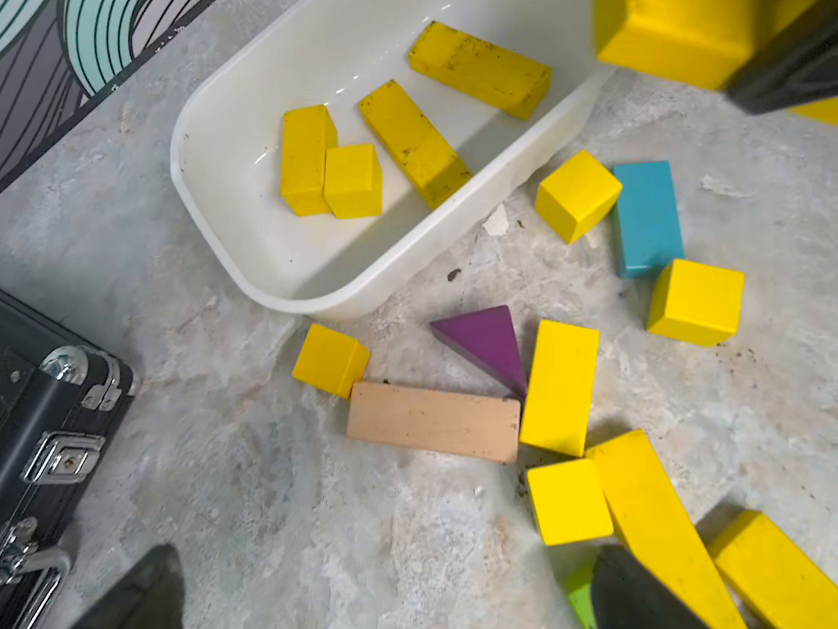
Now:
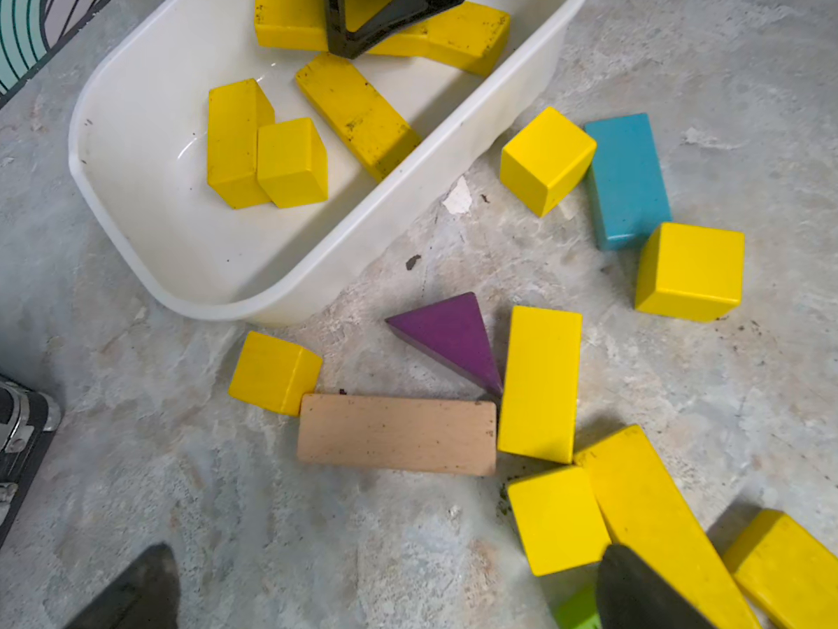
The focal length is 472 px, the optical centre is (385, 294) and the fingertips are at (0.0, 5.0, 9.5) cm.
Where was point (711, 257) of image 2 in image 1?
[714, 291]
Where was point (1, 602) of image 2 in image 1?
[84, 537]
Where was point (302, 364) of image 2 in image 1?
[356, 356]
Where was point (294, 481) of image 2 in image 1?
[340, 455]
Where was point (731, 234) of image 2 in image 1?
[733, 273]
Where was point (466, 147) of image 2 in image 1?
[508, 181]
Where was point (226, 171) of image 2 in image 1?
[297, 184]
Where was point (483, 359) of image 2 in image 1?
[511, 363]
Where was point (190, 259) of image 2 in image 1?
[260, 257]
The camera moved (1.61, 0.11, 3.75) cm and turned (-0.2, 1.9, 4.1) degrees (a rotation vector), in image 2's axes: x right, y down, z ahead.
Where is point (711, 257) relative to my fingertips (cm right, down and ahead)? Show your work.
In image 1: (714, 291)
Lens distortion: small
Without the rotation = (714, 291) rotated by (0.2, -1.9, -4.1) degrees = (690, 267)
Parallax in x = 690 − 711 = -21 px
Pixels from centre = 690 − 385 = 305 px
Depth = (focal length × move right − pixels from centre × move ahead) ÷ parallax = (472 × 1.61 − 305 × 3.75) ÷ (-21) = (759.92 − 1143.75) ÷ (-21) = -383.83 ÷ (-21) = 18.3 cm
Right of the camera = (x − centre x) × depth ÷ focal length = (711 − 385) × 18.3 ÷ 472 = 12.6 cm
Down from the camera = (y − centre y) × depth ÷ focal length = (257 − 294) × 18.3 ÷ 472 = -1.4 cm
Offset = (right, down, depth) − fingertips = (12.6, -1.4, 18.3) − (0.0, 5.0, 9.5) = (12.6, -6.4, 8.8) cm
Between the fingers? no
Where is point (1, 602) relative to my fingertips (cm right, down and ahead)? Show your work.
In image 1: (84, 537)
Lens distortion: small
Without the rotation = (84, 537) rotated by (0.2, -1.9, -4.1) degrees = (81, 562)
Parallax in x = 81 − 1 = 80 px
Pixels from centre = 81 − 385 = -304 px
Depth = (focal length × move right − pixels from centre × move ahead) ÷ parallax = (472 × 1.61 − (-304) × 3.75) ÷ 80 = (759.92 − (-1140)) ÷ 80 = 1899.92 ÷ 80 = 23.7 cm
Right of the camera ≈ -19.3 cm
Down from the camera ≈ 14.5 cm
Offset = (right, down, depth) − fingertips = (-19.3, 14.5, 23.7) − (0.0, 5.0, 9.5) = (-19.3, 9.5, 14.2) cm
Between the fingers? no
